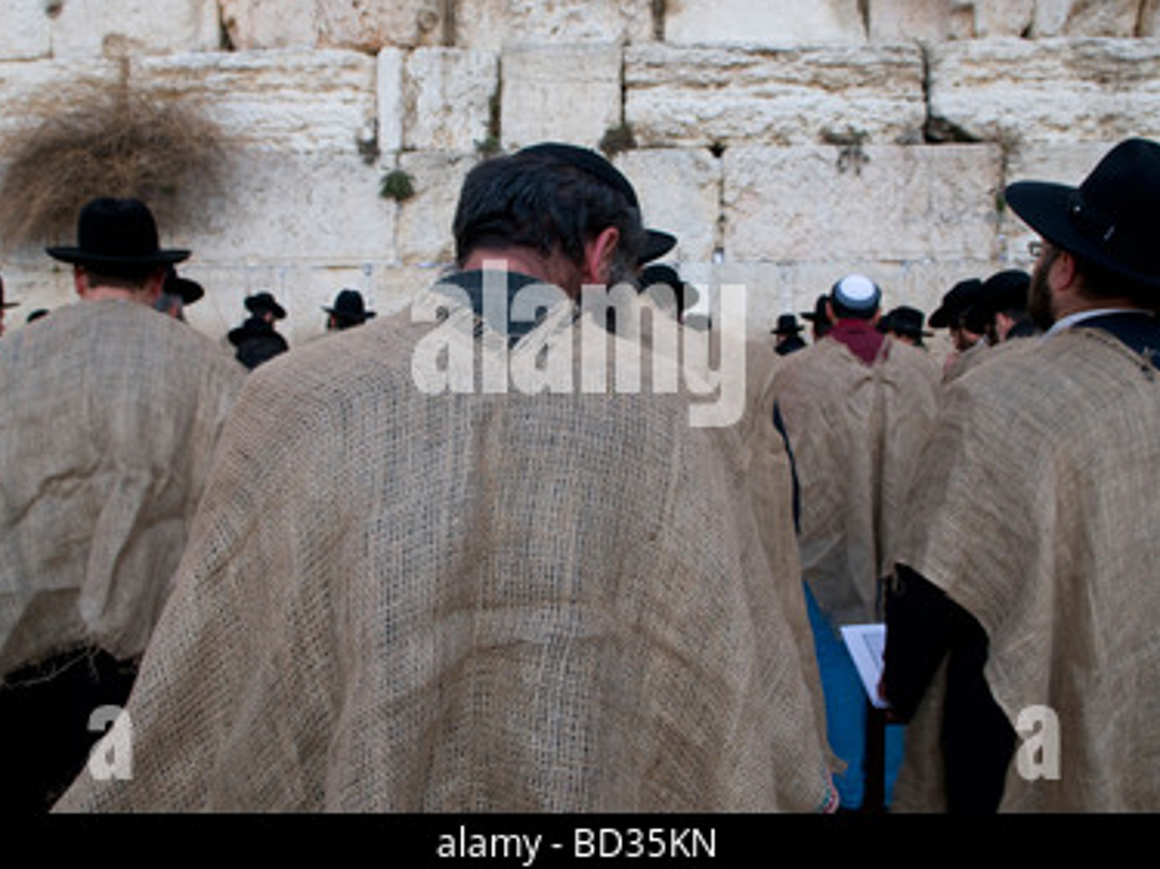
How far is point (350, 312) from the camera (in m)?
6.72
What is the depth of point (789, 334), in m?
7.05
